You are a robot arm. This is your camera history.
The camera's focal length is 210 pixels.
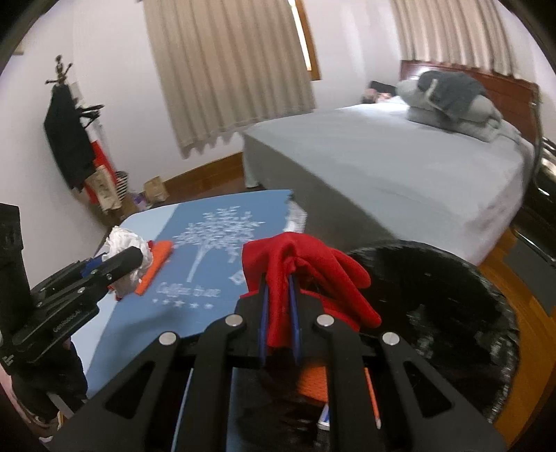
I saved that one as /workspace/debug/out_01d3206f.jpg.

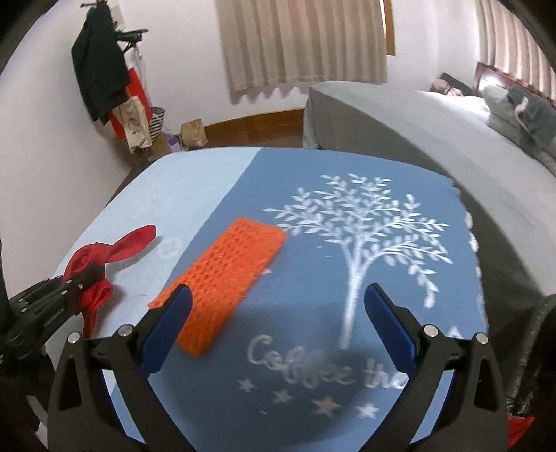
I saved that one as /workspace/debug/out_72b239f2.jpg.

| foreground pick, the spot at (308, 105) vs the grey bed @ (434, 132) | the grey bed @ (434, 132) |
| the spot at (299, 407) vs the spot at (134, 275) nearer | the spot at (299, 407) |
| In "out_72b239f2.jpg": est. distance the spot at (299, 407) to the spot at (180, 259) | 17.7 centimetres |
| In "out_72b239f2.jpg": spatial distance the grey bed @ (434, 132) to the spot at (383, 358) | 72.2 centimetres |
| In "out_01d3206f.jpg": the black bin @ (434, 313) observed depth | 24.7 centimetres |
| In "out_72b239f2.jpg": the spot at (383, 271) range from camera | 16.8 centimetres |
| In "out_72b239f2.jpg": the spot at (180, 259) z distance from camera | 20.6 centimetres |
